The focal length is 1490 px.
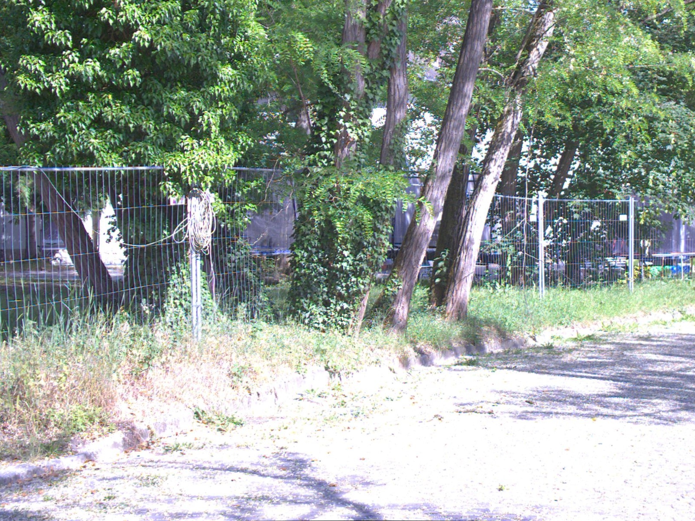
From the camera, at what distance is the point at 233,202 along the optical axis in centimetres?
1606

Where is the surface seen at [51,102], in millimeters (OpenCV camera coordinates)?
(-2717, -1437, 13651)

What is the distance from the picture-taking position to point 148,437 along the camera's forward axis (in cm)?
1094

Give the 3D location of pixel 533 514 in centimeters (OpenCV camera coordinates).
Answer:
(102, 138, 811)

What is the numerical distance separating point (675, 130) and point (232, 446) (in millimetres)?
18184

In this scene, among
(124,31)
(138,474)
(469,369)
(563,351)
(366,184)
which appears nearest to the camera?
(138,474)

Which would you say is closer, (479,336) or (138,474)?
(138,474)

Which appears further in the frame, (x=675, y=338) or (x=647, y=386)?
(x=675, y=338)

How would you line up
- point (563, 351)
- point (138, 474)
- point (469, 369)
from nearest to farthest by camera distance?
point (138, 474) → point (469, 369) → point (563, 351)

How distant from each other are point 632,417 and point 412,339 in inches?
193

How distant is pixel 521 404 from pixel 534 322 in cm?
759

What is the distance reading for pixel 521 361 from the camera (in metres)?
17.2

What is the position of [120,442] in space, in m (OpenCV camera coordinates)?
(-1.64, 1.31, 10.78)

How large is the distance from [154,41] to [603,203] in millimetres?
16389

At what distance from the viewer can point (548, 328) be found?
20.9 metres

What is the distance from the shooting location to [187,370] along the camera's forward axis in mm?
12828

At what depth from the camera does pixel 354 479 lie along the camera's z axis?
9.12 m

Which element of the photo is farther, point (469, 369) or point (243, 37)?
point (469, 369)

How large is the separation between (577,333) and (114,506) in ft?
46.0

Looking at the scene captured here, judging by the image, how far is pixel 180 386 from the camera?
12.2m

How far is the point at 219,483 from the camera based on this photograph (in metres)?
9.09

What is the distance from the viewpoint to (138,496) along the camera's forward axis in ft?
28.7

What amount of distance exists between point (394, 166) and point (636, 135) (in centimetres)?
1231
